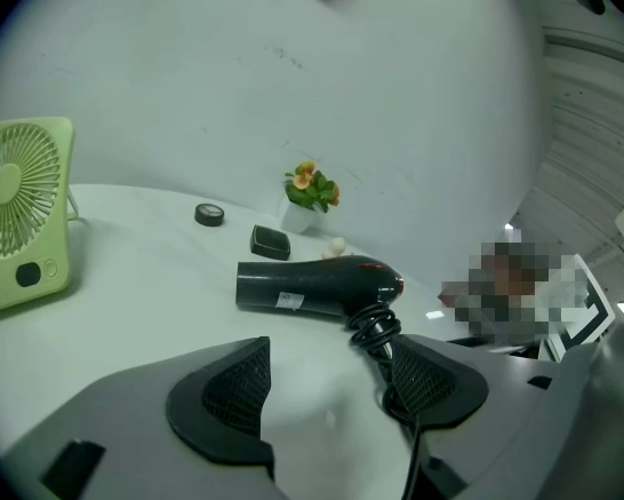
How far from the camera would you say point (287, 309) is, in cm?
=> 21.2 centimetres.
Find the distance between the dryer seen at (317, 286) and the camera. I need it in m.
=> Approximately 0.186 metres.
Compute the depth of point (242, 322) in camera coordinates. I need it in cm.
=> Estimated at 17.0 centimetres.
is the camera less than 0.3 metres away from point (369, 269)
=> yes
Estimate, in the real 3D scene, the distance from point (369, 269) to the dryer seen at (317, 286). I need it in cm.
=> About 7.5 centimetres, straight-line.
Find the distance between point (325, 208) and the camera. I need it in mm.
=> I'd estimate 357 millimetres.
